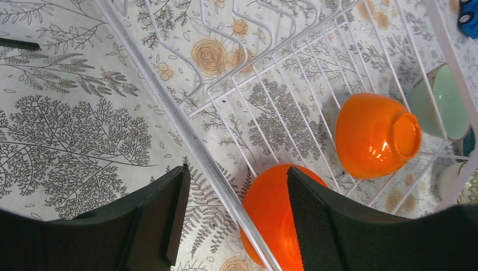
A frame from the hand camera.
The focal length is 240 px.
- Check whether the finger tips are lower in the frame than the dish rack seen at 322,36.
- yes
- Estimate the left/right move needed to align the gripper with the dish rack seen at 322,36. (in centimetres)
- 11.7 cm right
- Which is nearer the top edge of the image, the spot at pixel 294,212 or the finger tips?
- the finger tips
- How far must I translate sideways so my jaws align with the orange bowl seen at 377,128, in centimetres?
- 15.9 cm right
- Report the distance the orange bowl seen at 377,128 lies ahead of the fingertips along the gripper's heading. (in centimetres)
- 10.4 cm
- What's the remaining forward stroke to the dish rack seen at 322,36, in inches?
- 9.5 in
